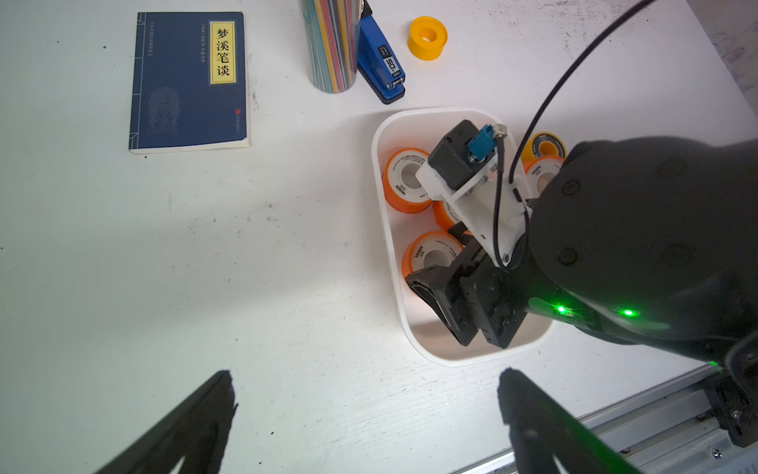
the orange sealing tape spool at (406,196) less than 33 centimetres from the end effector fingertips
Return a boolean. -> True
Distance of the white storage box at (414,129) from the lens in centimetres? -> 30.6 centimetres
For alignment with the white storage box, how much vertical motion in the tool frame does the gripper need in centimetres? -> Up: 5.0 centimetres
